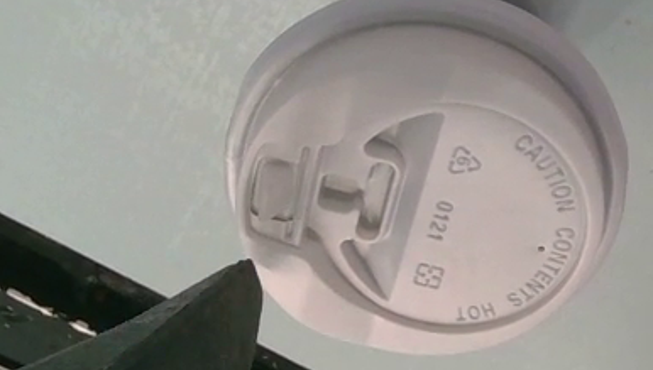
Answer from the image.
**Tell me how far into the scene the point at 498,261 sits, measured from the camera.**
151 millimeters

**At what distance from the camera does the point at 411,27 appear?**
139 millimeters

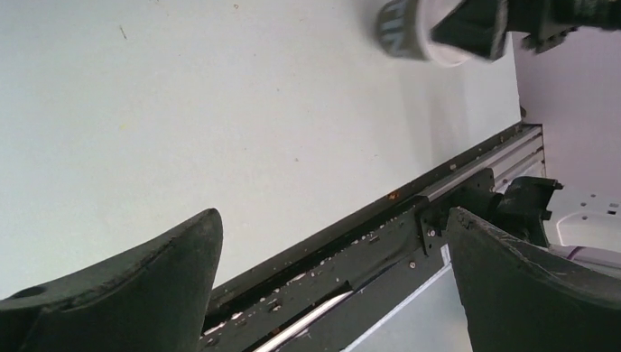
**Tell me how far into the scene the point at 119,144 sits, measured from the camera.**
322 millimeters

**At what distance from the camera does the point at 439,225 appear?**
555 millimeters

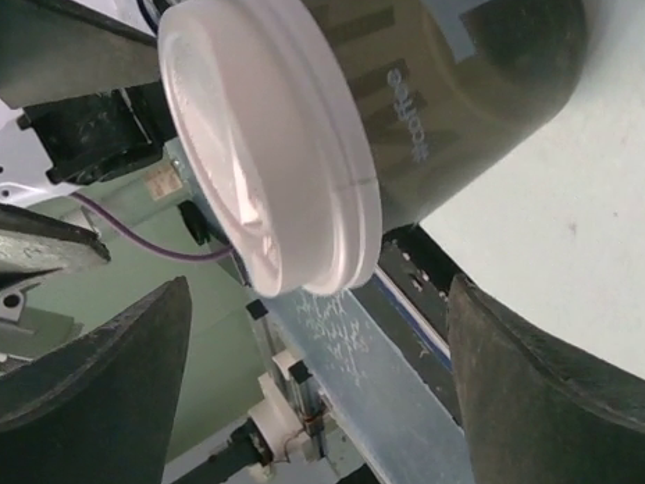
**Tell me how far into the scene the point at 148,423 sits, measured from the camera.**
110 millimeters

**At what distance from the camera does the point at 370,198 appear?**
128 millimeters

